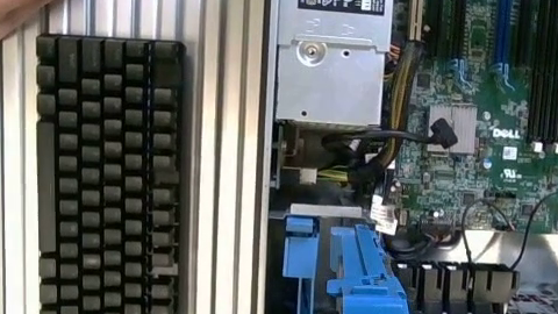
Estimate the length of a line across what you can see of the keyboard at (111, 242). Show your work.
Real span ~ 12.1 cm
Endpoints: (40, 242), (178, 242)
Span in pixels = 178 - 40 = 138 px
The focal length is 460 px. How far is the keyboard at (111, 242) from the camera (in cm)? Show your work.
Distance from the camera = focal length * real span / span in pixels = 460 * 12.1 / 138 = 40.3 cm
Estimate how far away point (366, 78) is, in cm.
27.1
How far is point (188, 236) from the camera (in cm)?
43.8
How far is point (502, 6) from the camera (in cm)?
40.8
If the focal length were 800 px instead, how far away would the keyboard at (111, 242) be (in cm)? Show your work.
Distance from the camera = focal length * real span / span in pixels = 800 * 12.1 / 138 = 70.1 cm
